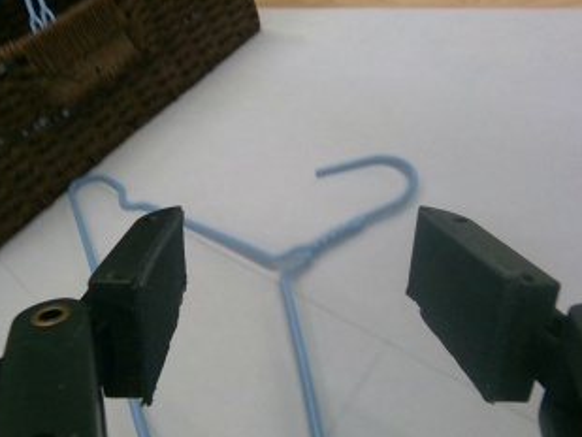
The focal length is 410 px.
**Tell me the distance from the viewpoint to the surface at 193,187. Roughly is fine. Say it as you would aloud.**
twenty-nine centimetres

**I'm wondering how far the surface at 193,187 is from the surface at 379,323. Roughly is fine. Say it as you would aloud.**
seventeen centimetres

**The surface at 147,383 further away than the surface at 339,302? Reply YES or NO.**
NO

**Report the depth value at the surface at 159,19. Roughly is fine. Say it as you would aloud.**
thirty-five centimetres

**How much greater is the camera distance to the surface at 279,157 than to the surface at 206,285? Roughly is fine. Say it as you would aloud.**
six centimetres

